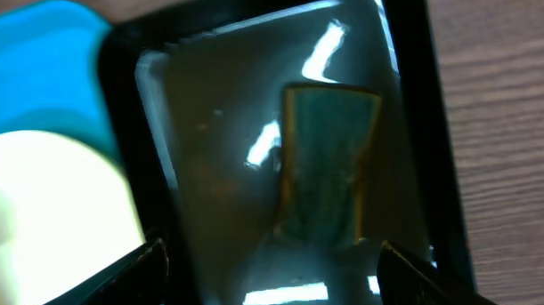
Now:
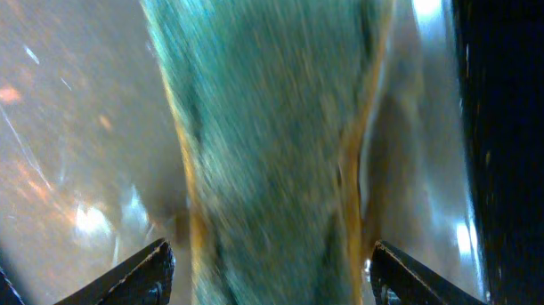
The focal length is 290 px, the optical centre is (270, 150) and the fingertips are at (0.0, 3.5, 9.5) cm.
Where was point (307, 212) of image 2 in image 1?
[339, 181]
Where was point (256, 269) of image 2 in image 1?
[315, 203]
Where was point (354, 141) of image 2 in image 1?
[360, 156]
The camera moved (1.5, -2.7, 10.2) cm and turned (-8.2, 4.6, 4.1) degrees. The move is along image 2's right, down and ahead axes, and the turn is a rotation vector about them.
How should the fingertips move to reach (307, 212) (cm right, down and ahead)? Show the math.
In image 1: (339, 181)
Lens distortion: small
With the camera's turn undone = (339, 181) rotated by (8.2, -4.6, -4.1) degrees = (315, 135)
Shift in y = 135 − 212 = -77 px
Pixels from centre = 135 − 150 = -15 px
Depth = (focal length × move down − pixels from centre × move ahead) / shift = (290 × (-2.7) − (-15) × 10.2) / (-77) = (-783 − (-153)) / (-77) = -630 / (-77) = 8.2 cm
Right of the camera = (x − centre x) × depth / focal length = (307 − 270) × 8.2 / 290 = 1.0 cm
Down from the camera = (y − centre y) × depth / focal length = (212 − 150) × 8.2 / 290 = 1.8 cm
From the fingertips = (right, down, depth) − fingertips = (1.0, 1.8, 8.2) − (0.0, 3.5, 9.5) = (1.0, -1.7, -1.3) cm
Would closing now pinch that exact spot? no
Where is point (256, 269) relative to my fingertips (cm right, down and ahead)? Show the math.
In image 1: (315, 203)
Lens distortion: small
With the camera's turn undone = (315, 203) rotated by (8.2, -4.6, -4.1) degrees = (293, 158)
Shift in y = 158 − 269 = -111 px
Pixels from centre = 158 − 150 = 8 px
Depth = (focal length × move down − pixels from centre × move ahead) / shift = (290 × (-2.7) − 8 × 10.2) / (-111) = (-783 − 81.6) / (-111) = -864.6 / (-111) = 7.8 cm
Right of the camera = (x − centre x) × depth / focal length = (256 − 270) × 7.8 / 290 = -0.4 cm
Down from the camera = (y − centre y) × depth / focal length = (269 − 150) × 7.8 / 290 = 3.2 cm
From the fingertips = (right, down, depth) − fingertips = (-0.4, 3.2, 7.8) − (0.0, 3.5, 9.5) = (-0.4, -0.3, -1.7) cm
Would closing now pinch that exact spot? yes
